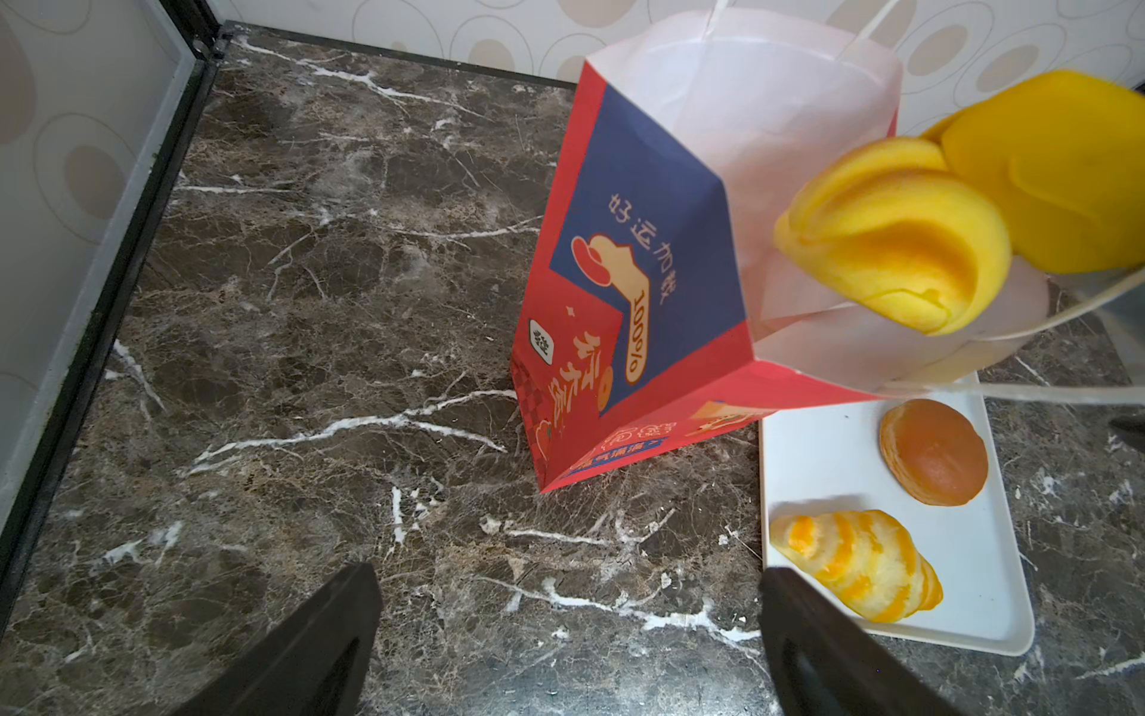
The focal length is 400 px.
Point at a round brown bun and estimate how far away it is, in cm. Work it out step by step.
Location: (932, 446)
Endpoints: (897, 478), (972, 426)
Size in pixels = √((972 - 897)² + (478 - 426)²) = 91 px
Actual size ≈ 8.4 cm
Distance = focal length · actual size / size in pixels = 400 · 8.4 / 91 = 36.9 cm
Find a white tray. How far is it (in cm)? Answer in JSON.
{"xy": [825, 471], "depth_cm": 39.1}
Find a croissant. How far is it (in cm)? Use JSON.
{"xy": [856, 550], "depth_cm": 32.7}
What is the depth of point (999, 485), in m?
0.417
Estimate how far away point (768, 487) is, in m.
0.373
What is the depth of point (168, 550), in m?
0.276
